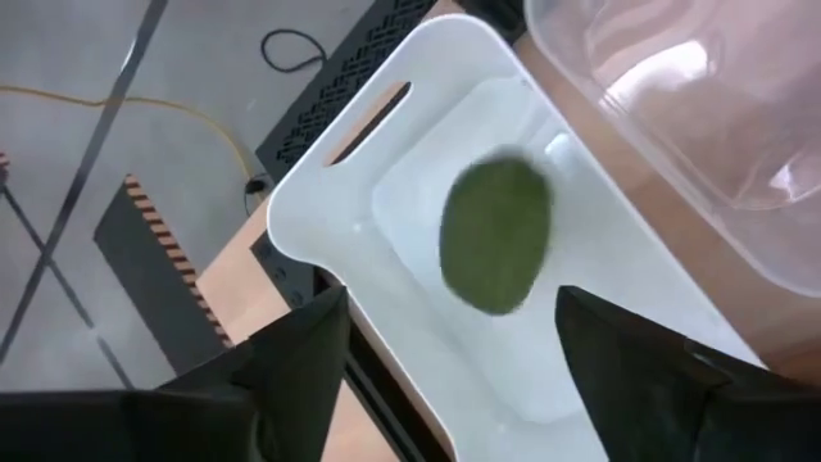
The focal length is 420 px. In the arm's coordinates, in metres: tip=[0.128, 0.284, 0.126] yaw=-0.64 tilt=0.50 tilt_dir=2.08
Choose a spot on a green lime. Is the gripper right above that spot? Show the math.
Green lime: at (495, 236)
Going straight down, the gripper lands at: (542, 237)
Gap right in the picture: about -0.025 m
Gap up in the picture: about -0.001 m
Picture right, in the arm's axes = (cos(yaw), sin(yaw)) = (cos(-0.64), sin(-0.64)) = (0.802, -0.597)
Picture up, in the arm's axes = (-sin(yaw), cos(yaw)) = (0.597, 0.802)
Move = gap right * picture right + gap up * picture up = -0.025 * (0.802, -0.597) + (-0.001) * (0.597, 0.802) = (-0.021, 0.014) m
New position = tip + move = (0.128, 0.284) + (-0.021, 0.014) = (0.107, 0.298) m
Distance to move = sqrt((-0.021)^2 + 0.014^2) = 0.025 m
Lined up (within 0.02 m)? 0.025 >= 0.02, so no
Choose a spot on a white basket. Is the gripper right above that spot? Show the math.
White basket: at (384, 193)
Going straight down, the gripper lands at: (542, 237)
Gap right in the picture: about -0.097 m
Gap up in the picture: about 0.023 m
Picture right, in the arm's axes = (cos(yaw), sin(yaw)) = (cos(-0.64), sin(-0.64)) = (0.802, -0.597)
Picture up, in the arm's axes = (-sin(yaw), cos(yaw)) = (0.597, 0.802)
Move = gap right * picture right + gap up * picture up = -0.097 * (0.802, -0.597) + 0.023 * (0.597, 0.802) = (-0.064, 0.076) m
New position = tip + move = (0.128, 0.284) + (-0.064, 0.076) = (0.064, 0.360) m
Distance to move = sqrt((-0.064)^2 + 0.076^2) = 0.099 m
Lined up (within 0.02 m)? 0.099 >= 0.02, so no
